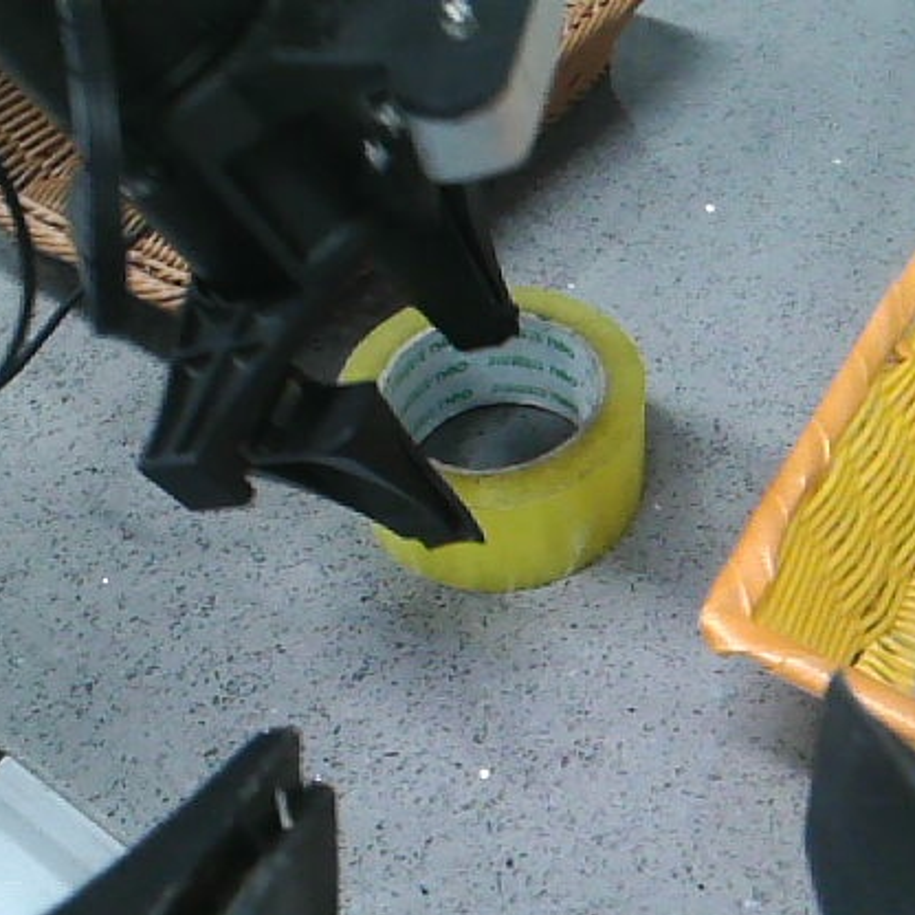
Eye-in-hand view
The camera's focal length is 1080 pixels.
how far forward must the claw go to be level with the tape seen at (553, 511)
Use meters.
0.237
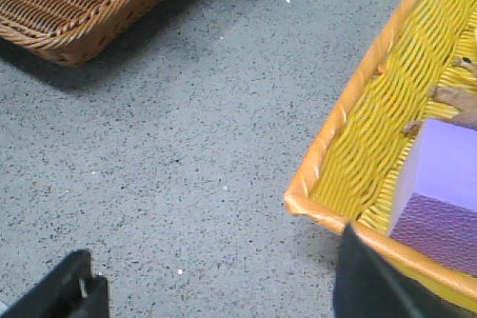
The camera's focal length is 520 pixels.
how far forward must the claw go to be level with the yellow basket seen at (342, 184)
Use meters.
0.196
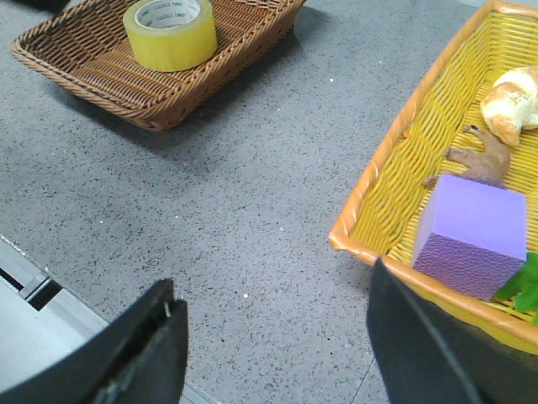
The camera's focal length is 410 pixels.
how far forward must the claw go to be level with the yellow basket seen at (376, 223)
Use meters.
0.200
